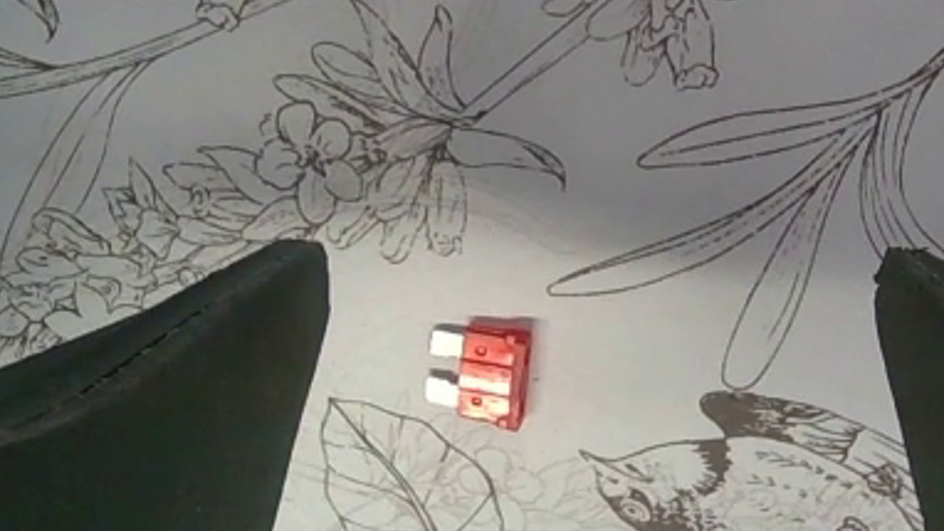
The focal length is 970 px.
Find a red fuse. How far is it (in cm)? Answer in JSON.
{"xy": [485, 391], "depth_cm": 18.1}
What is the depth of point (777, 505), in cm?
18.4
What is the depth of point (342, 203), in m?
0.179
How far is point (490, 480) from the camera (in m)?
0.188
